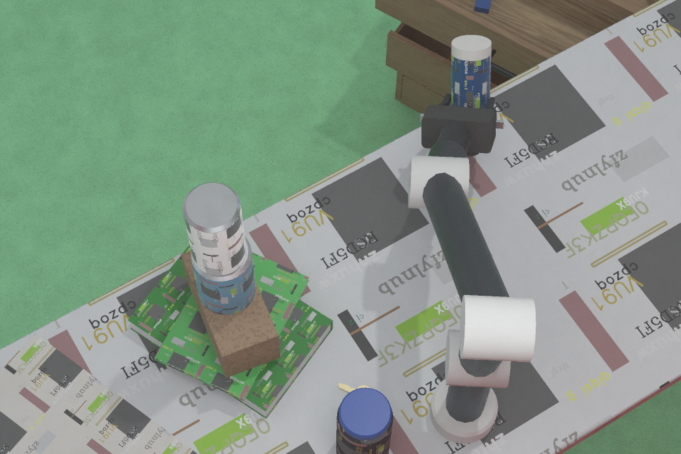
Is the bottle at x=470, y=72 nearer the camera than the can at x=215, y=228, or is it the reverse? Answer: the can
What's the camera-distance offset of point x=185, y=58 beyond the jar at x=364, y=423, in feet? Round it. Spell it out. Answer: five feet
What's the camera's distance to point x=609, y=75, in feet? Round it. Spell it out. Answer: seven feet
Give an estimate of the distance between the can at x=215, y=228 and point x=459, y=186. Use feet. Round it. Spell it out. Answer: one foot
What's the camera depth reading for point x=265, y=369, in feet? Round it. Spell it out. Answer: six feet
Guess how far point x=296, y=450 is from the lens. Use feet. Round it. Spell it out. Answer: six feet
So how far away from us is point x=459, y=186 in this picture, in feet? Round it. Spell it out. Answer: five feet
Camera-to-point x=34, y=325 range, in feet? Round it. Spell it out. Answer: nine feet
